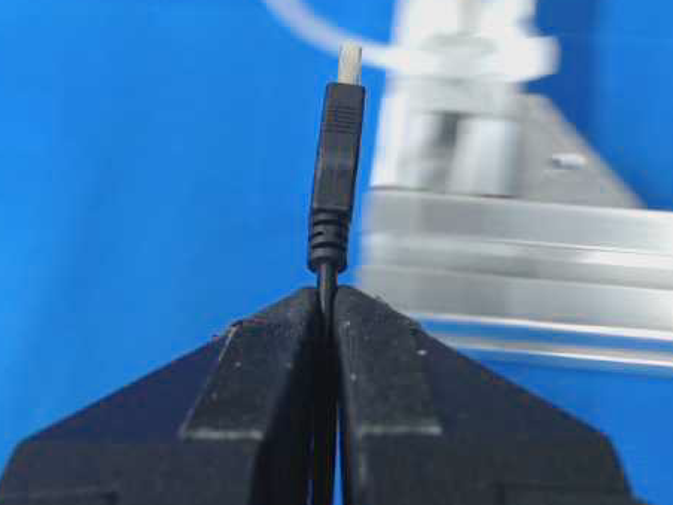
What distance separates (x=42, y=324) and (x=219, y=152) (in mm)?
64

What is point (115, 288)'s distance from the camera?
248mm

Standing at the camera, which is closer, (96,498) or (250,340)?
(96,498)

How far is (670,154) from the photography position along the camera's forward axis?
25.1 cm

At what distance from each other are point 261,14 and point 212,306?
8.9 centimetres

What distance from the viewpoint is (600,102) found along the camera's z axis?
10.16 inches

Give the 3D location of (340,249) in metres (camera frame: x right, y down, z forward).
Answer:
(0.001, 0.000, 0.160)

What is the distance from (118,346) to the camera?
0.241 metres

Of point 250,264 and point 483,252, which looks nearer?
point 483,252

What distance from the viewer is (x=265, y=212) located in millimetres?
253

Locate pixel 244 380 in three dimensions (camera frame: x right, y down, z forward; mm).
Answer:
(-9, 13, 98)

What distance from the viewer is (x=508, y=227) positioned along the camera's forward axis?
0.710 ft

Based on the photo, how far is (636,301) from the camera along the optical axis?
0.681ft

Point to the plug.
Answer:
(338, 161)

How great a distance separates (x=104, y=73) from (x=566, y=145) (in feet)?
0.427

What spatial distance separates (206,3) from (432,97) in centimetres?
8.8

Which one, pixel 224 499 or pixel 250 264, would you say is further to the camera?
pixel 250 264

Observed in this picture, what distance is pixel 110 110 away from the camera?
269 millimetres
